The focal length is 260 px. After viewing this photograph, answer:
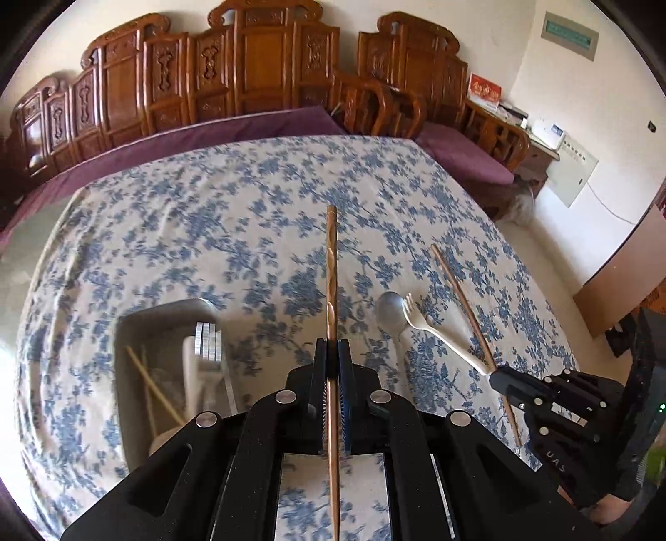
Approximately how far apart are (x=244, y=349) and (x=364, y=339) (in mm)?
134

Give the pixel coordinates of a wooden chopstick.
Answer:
(332, 266)

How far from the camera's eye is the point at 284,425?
2.75 inches

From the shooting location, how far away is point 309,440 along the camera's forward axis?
0.066 metres

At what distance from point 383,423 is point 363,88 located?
3.182 feet

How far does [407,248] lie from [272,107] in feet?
3.418

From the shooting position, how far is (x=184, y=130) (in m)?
0.818

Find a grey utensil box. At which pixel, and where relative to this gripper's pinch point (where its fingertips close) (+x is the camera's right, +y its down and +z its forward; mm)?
(125,375), offset (-208, 58, 52)

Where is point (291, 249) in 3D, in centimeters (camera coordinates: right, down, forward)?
(-5.6, -4.6, 34.7)

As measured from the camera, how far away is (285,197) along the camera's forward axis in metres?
0.413

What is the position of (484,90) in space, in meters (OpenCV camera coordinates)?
(0.963, -1.226, 1.056)

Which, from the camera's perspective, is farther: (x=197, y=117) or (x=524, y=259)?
(x=524, y=259)

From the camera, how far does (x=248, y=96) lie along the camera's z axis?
2.935 ft

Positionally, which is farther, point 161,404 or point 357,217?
point 357,217

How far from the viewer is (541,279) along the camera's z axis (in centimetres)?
113.1

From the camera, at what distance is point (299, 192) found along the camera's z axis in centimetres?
42.5

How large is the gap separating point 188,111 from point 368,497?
4.531 ft

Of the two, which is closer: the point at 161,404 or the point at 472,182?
the point at 161,404

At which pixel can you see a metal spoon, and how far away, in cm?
(391, 308), 30.0 cm

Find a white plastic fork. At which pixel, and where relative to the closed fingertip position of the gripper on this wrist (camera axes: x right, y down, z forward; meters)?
(441,337), offset (0.133, 0.032, 0.157)

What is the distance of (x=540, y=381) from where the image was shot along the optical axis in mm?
141
